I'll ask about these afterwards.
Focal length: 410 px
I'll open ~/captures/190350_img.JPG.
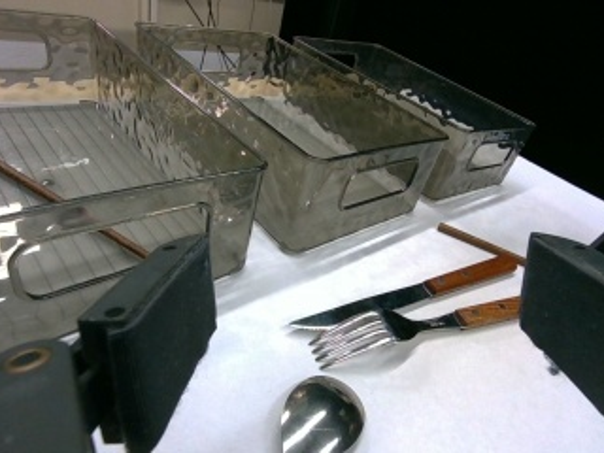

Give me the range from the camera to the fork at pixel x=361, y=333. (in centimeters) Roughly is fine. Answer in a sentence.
I'd say 23 cm.
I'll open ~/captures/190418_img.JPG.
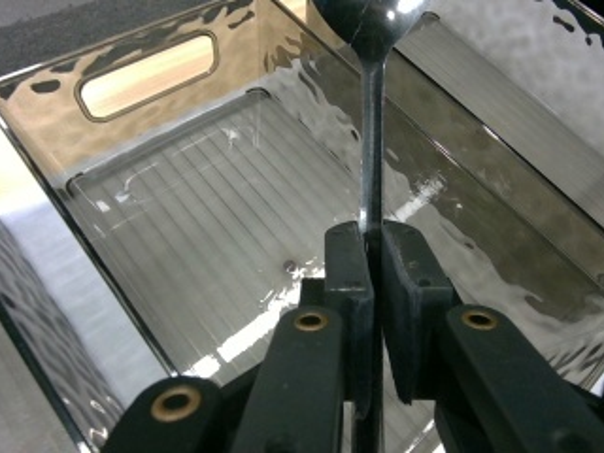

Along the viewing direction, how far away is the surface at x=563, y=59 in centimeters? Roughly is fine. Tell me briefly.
Depth: 29 cm.
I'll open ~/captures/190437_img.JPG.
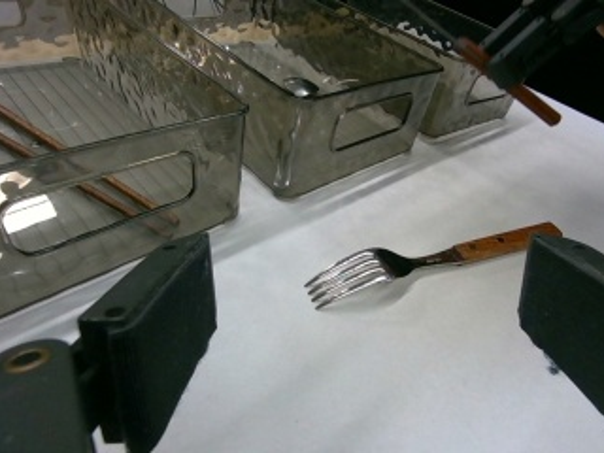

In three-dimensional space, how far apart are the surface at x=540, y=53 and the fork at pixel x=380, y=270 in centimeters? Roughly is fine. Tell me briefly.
roughly 16 cm
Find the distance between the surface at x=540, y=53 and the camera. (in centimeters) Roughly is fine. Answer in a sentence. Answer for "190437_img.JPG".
It's about 23 cm away.
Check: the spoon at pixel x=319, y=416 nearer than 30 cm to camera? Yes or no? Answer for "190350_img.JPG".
yes
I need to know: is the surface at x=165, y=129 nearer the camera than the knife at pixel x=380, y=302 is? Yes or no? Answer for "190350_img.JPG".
no
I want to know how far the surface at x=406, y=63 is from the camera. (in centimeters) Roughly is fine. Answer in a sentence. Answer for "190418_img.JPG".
It's roughly 22 cm from the lens.
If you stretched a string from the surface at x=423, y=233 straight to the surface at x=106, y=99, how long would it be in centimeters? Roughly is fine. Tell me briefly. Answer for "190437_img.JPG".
Looks like 27 cm.
